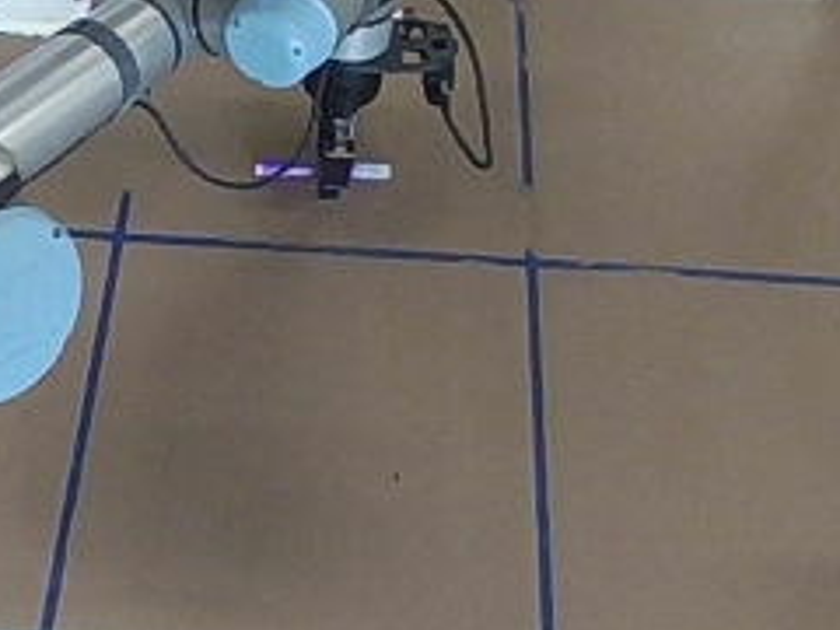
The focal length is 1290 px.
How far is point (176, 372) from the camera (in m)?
1.166
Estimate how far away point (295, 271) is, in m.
1.229
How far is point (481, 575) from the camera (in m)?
1.058
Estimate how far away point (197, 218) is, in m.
1.267
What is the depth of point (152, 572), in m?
1.058
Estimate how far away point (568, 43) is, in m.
1.406
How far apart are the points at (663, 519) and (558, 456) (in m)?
0.100
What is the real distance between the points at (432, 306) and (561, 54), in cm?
36.6
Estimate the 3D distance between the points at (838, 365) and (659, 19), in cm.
46.0
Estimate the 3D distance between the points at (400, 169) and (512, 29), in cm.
24.0
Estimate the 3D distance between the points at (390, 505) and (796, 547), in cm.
33.8
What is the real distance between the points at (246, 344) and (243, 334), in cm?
1.1
